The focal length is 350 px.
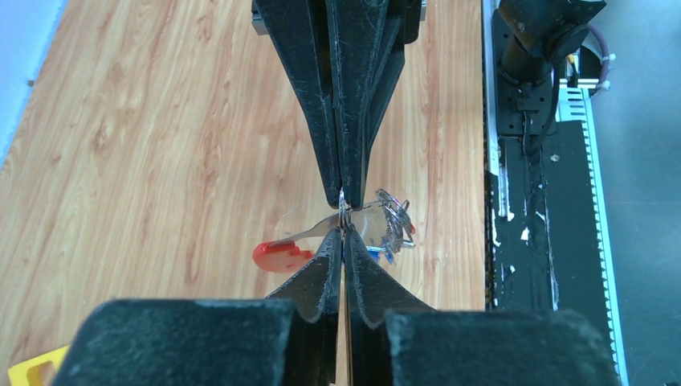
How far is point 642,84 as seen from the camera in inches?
17.54

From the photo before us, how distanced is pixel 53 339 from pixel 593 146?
725 millimetres

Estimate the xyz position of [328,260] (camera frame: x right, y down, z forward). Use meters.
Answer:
(-0.006, 0.020, 0.105)

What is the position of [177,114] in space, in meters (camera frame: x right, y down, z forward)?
(-0.252, -0.122, 0.516)

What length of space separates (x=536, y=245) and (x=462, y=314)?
0.430 metres

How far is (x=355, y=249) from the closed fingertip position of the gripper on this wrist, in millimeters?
34

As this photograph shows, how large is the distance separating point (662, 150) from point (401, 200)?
12.69 inches

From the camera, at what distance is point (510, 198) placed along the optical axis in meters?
0.426

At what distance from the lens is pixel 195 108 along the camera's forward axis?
0.515 m

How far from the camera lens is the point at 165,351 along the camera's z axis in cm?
3.1

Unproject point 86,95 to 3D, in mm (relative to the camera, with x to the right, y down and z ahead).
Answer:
(-415, -161, 547)

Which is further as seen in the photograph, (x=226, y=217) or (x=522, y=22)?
(x=226, y=217)

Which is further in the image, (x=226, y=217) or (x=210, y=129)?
(x=210, y=129)

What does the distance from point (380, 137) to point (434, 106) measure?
3.39 inches

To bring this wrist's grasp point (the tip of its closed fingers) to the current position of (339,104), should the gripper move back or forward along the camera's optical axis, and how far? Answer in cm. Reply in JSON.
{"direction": "back", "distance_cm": 2.9}

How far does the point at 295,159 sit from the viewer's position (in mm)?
473

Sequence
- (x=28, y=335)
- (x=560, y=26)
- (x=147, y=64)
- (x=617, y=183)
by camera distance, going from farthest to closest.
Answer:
1. (x=147, y=64)
2. (x=28, y=335)
3. (x=617, y=183)
4. (x=560, y=26)

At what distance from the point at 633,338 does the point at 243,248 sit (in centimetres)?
45.2

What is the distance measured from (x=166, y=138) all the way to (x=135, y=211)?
0.369 ft

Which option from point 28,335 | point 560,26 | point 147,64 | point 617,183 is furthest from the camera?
point 147,64

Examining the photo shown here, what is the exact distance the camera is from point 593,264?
39.0 cm

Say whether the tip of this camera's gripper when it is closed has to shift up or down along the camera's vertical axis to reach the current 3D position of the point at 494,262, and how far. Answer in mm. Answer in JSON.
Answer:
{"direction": "down", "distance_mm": 60}

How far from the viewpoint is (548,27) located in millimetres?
345

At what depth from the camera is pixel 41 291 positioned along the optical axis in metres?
0.460

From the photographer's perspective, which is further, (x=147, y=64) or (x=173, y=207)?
(x=147, y=64)

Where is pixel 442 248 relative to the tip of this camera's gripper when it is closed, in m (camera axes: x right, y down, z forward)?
(0.117, 0.045, 0.268)

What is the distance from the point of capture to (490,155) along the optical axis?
0.447m
